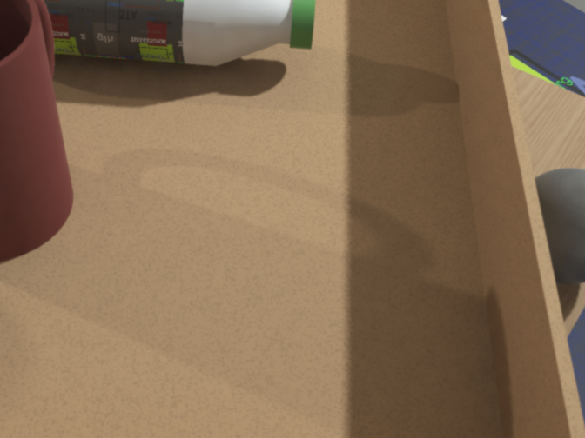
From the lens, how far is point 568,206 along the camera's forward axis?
15.27 inches

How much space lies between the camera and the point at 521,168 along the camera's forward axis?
373mm

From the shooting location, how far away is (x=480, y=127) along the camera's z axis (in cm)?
45.0

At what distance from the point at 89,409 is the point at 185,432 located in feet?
0.143

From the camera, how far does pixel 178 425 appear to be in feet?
1.175

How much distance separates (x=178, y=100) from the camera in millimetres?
494

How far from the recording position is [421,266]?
425 mm

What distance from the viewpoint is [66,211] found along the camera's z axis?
0.426 metres

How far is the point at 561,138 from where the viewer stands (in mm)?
497

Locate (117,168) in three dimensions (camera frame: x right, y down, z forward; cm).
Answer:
(-9.5, -2.8, 45.5)

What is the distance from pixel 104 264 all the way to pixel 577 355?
231 mm

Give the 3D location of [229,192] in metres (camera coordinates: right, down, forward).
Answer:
(-0.034, -0.014, 0.449)

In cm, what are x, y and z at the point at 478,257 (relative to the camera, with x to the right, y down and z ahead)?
(9.5, 2.0, 43.1)

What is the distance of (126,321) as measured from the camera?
15.39 inches

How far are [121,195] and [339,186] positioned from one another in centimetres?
11.8
